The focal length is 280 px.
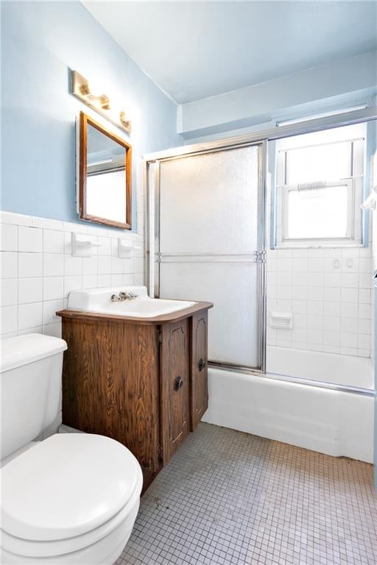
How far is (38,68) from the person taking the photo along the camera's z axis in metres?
1.31

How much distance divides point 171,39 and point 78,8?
0.61 m

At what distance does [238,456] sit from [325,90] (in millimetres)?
2653

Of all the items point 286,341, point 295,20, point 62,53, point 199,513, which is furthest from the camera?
point 286,341

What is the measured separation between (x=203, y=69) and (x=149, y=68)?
1.36ft

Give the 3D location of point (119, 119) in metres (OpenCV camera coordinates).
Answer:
(-0.46, -1.09, 1.85)

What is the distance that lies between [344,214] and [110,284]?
6.55 feet

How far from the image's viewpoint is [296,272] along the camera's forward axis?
2.44 metres

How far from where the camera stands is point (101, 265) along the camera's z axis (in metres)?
1.72

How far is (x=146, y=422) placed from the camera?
3.98 ft

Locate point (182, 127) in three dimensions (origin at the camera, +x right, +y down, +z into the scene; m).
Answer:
(-0.05, -1.47, 2.61)

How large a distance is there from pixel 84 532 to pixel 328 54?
9.63 feet

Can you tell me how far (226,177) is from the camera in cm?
185

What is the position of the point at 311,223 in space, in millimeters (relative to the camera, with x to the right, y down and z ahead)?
(1095, -530, 2465)

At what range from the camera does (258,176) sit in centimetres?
174

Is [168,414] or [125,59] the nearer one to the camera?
[168,414]

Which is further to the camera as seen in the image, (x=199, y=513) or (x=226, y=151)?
(x=226, y=151)

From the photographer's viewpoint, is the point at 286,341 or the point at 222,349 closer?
the point at 222,349

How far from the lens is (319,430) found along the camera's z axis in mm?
1579

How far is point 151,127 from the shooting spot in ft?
7.35

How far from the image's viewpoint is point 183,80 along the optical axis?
2262mm

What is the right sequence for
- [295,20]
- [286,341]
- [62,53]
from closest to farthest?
[62,53], [295,20], [286,341]

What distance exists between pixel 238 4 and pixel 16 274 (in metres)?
1.96
